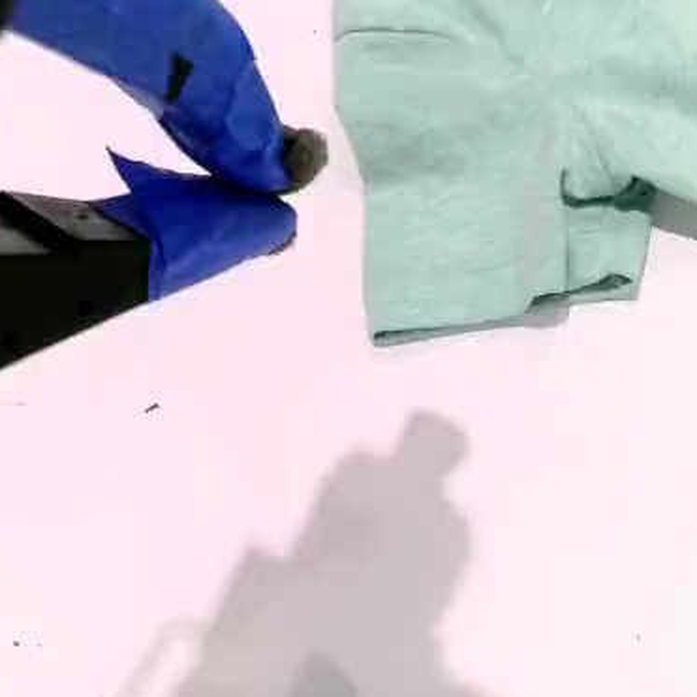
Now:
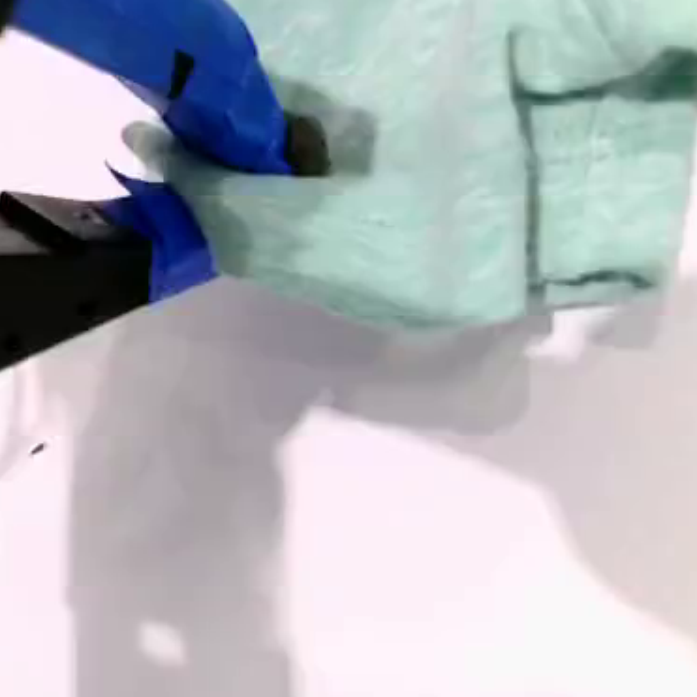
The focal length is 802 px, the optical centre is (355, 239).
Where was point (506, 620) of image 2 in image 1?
[407, 430]
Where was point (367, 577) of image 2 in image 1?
[334, 423]
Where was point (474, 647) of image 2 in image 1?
[390, 448]
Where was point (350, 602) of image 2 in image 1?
[323, 439]
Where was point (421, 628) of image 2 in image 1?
[363, 445]
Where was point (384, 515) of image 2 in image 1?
[345, 387]
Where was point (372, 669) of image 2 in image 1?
[334, 475]
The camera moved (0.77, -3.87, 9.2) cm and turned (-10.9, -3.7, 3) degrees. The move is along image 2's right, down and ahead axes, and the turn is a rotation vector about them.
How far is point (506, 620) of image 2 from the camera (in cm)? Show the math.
In image 1: (407, 430)
Lens distortion: too large to triangulate
Depth by eye ≈ 9.8 cm
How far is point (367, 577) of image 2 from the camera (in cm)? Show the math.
In image 1: (334, 423)
Lens distortion: too large to triangulate
Depth by eye ≈ 10.9 cm
